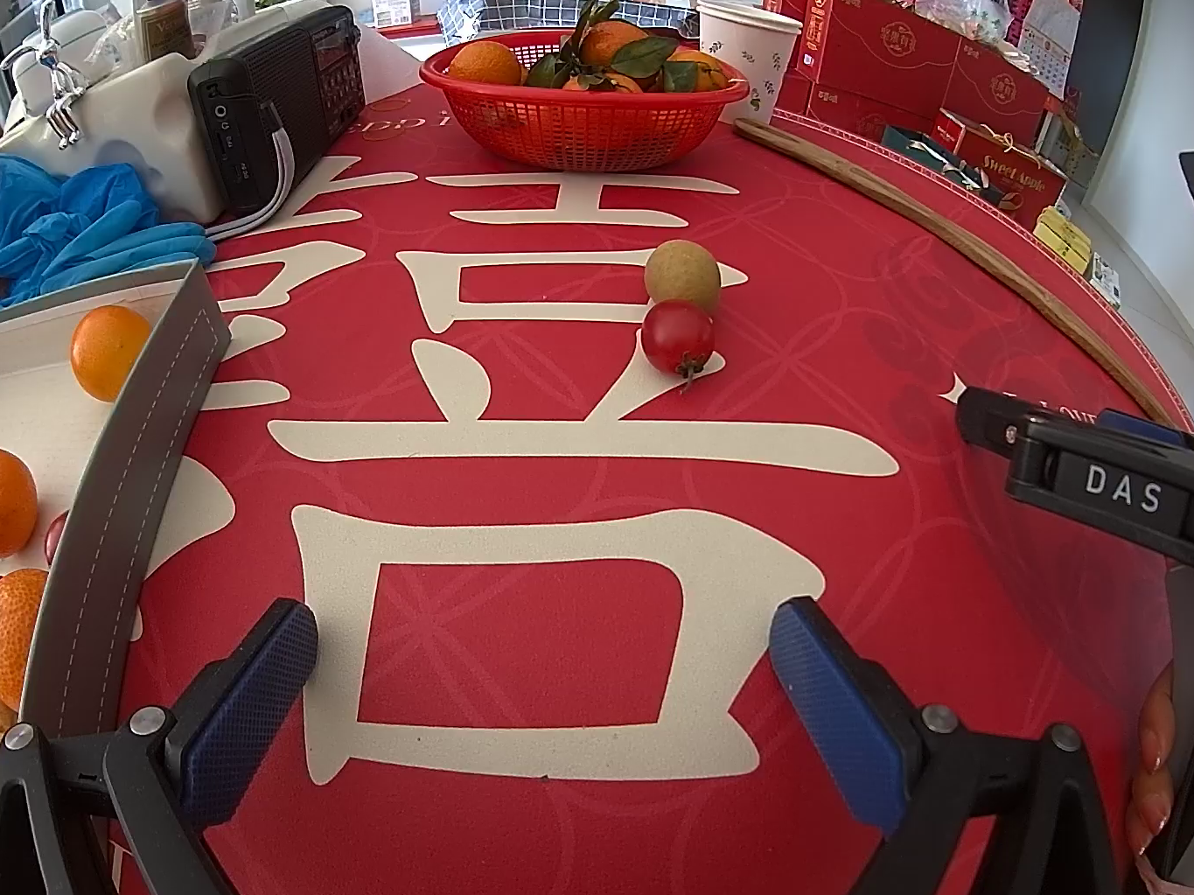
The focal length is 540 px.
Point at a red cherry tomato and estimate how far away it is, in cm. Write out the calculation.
Position in the image: (678, 334)
Edge pixels: (643, 325), (713, 349)
Span in pixels = √((713 - 643)² + (349 - 325)²) = 74 px
Actual span ≈ 2.1 cm
Distance from the camera = focal length × actual span / span in pixels = 540 × 2.1 / 74 = 15.3 cm
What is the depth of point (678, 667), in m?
0.11
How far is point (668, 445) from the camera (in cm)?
14.2
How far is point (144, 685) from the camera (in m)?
0.10
